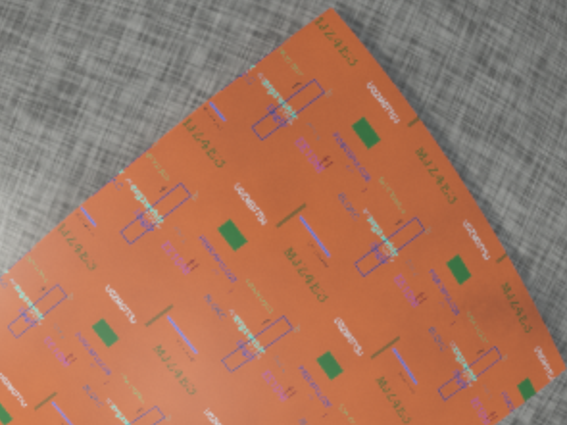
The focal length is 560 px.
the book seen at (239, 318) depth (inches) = 8
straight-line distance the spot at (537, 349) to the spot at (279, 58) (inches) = 6
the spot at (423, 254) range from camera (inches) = 8
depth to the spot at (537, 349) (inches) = 8
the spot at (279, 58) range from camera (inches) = 8
